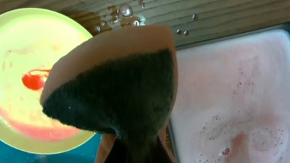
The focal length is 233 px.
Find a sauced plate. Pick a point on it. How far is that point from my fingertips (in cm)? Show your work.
Where the fingertips would meet: at (137, 142), depth ≈ 9.5 cm
Sauced plate: at (11, 83), depth ≈ 30.0 cm
Ahead = object depth - fingertip depth = 30.0 - 9.5 = 20.5 cm
Right of the fingertips ≈ -16.5 cm
Down from the fingertips ≈ 0.1 cm
Straight-line distance = sqrt(ahead^2 + right^2 + down^2) = sqrt(20.5^2 + (-16.5)^2 + 0.1^2) = 26.3 cm
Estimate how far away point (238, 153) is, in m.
0.307
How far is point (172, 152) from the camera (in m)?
0.313
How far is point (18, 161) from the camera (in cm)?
32.2
